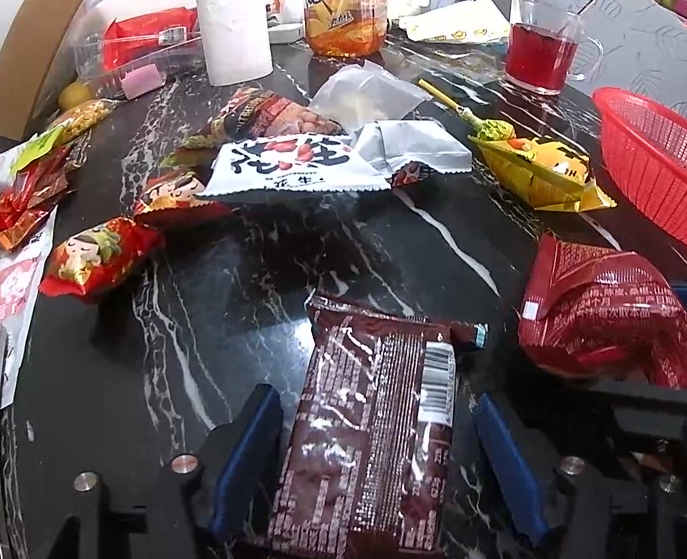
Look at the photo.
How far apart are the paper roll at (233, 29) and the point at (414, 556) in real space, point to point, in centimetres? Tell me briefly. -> Looks like 42.9 cm.
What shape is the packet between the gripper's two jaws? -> Roughly rectangular
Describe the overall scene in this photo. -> A gripper with dark blue pads is positioned around a brown packet on a black, white-veined tabletop. Other colorful packets lie scattered across the table, with a red plastic basket at the right. A white roll, a jar and a glass cup of red liquid stand toward the back.
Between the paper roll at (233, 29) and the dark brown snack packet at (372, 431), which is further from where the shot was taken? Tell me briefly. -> The paper roll, I'd say.
